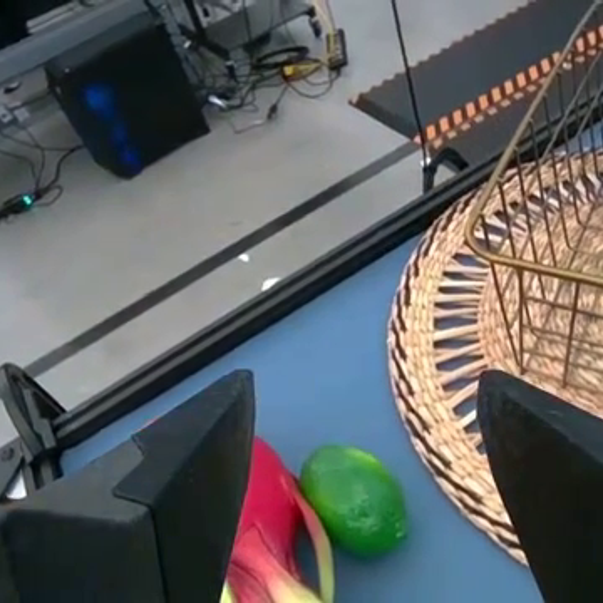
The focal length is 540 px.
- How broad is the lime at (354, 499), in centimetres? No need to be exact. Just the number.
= 4
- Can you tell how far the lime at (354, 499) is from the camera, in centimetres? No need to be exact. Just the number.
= 29
